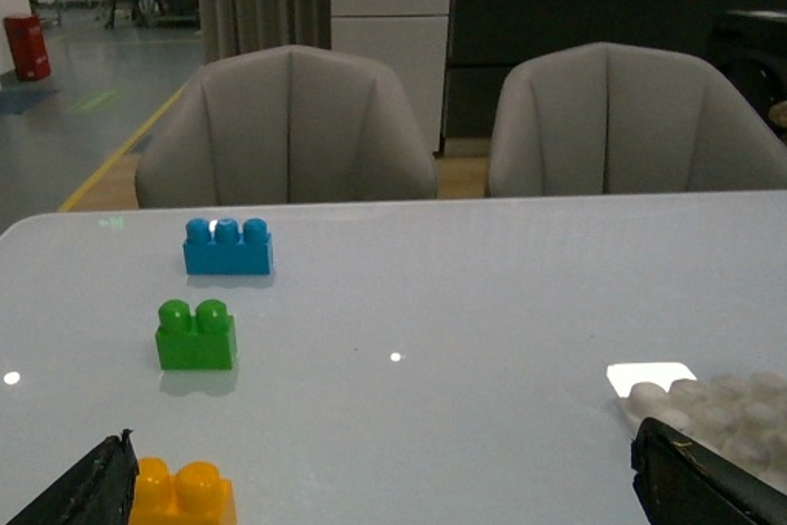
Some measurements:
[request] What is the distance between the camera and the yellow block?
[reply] 0.366 meters
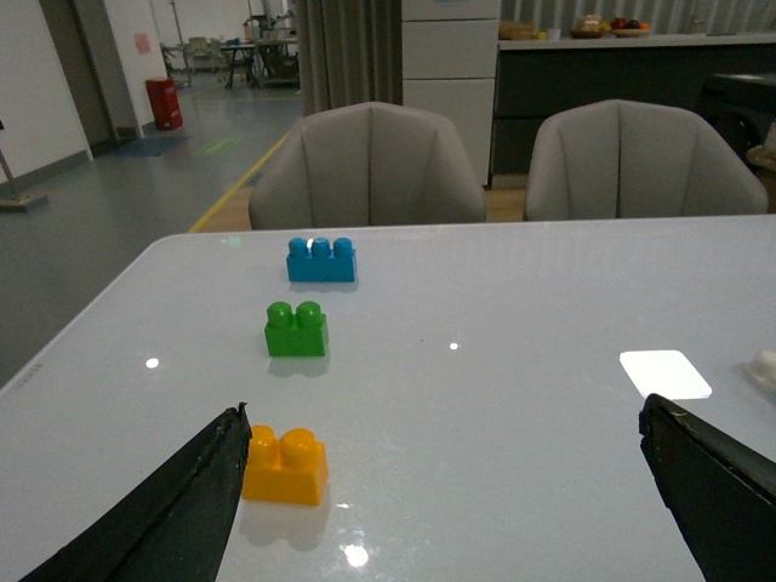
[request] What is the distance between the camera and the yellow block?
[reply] 0.366 meters
